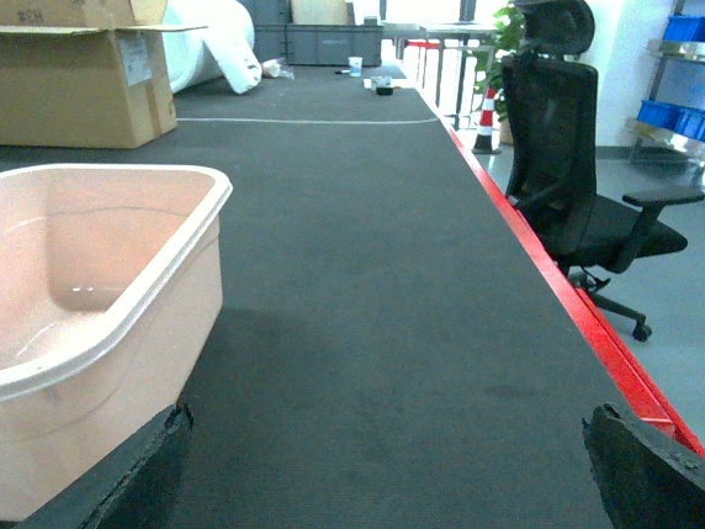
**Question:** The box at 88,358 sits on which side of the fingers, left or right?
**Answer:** Left.

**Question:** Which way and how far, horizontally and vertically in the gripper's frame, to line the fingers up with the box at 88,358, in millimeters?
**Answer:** Left 133 millimeters and down 70 millimeters.

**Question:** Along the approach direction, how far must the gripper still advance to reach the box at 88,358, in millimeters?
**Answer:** Around 115 millimeters.

